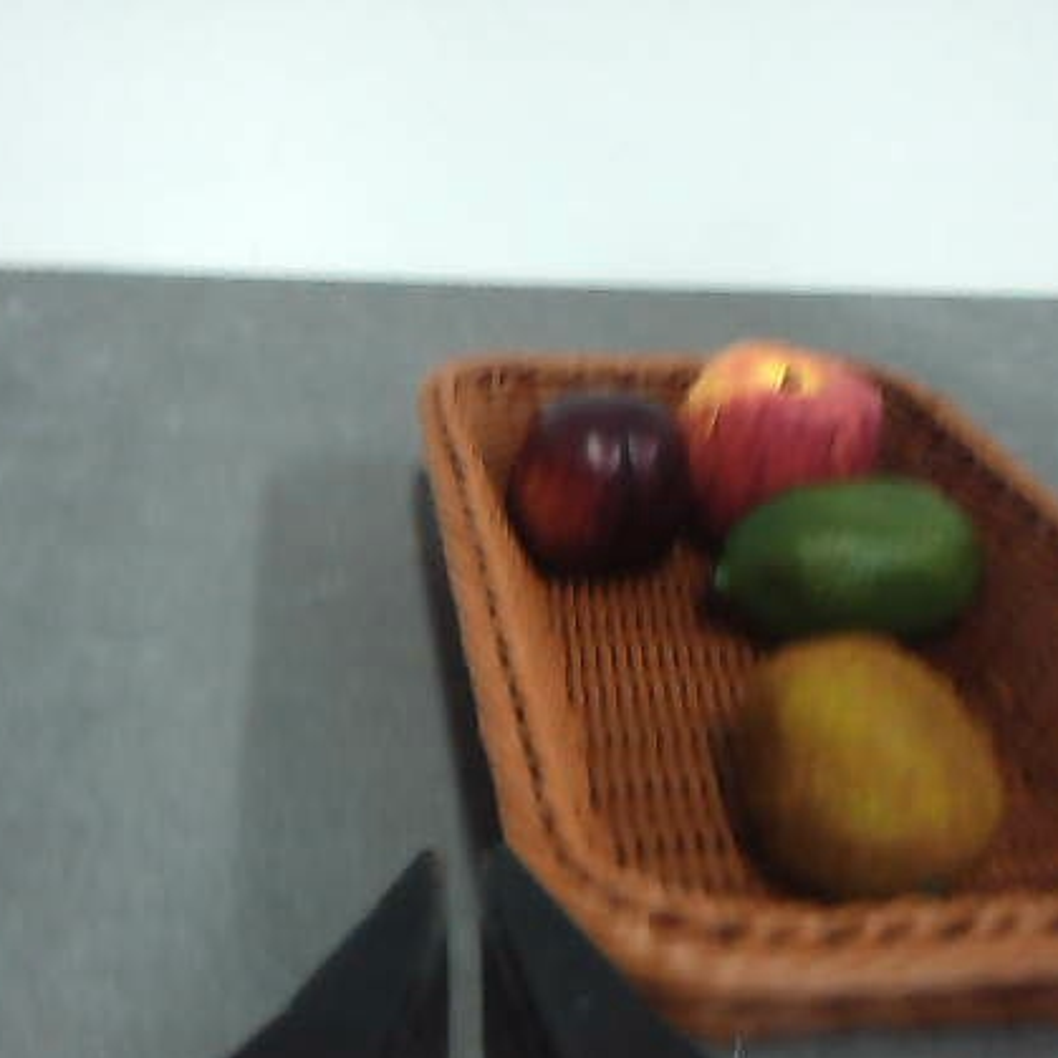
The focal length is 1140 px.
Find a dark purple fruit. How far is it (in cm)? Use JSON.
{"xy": [599, 478], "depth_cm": 37.3}
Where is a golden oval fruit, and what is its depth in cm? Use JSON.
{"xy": [867, 768], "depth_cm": 26.1}
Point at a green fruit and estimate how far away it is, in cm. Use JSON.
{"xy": [852, 554], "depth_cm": 34.2}
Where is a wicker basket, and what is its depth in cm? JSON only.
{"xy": [513, 662], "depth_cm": 27.0}
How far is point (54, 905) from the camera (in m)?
0.279
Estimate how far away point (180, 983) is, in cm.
26.1
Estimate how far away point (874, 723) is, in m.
0.267
